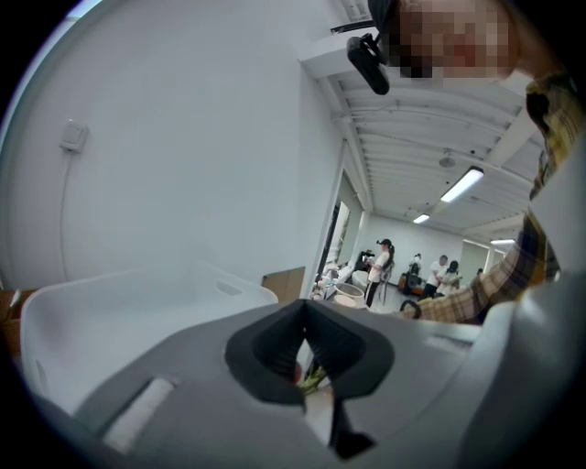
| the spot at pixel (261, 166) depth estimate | 0.74 m. |
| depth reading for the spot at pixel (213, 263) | 0.64 m. |
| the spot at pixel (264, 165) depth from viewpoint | 0.76 m. |
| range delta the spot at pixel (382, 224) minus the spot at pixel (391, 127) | 3.59 m. |
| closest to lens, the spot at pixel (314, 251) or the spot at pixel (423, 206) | The spot at pixel (314, 251). |
